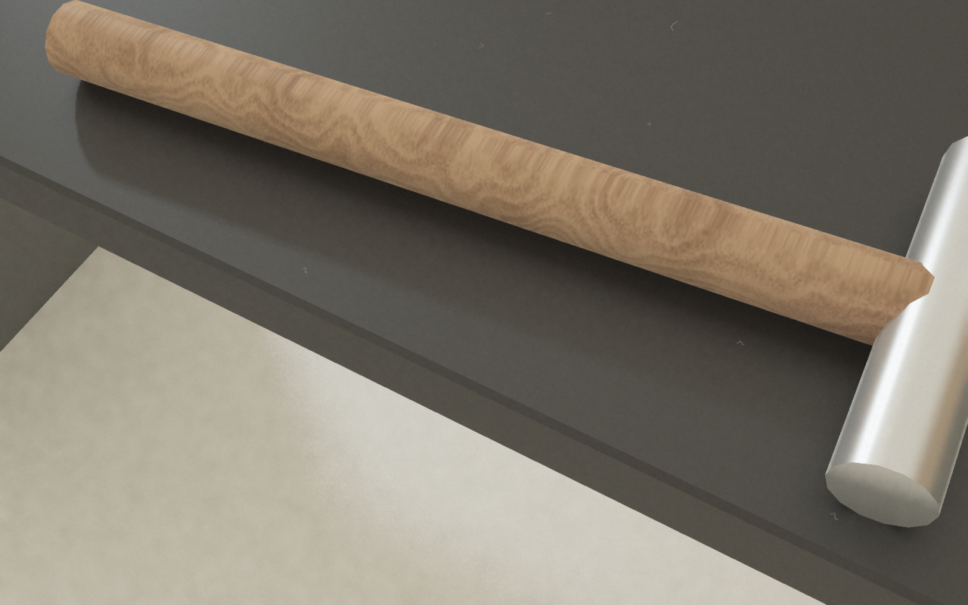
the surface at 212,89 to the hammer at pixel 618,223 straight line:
13.4 cm
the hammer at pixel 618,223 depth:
32.9 cm
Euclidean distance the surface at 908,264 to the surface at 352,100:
16.3 cm
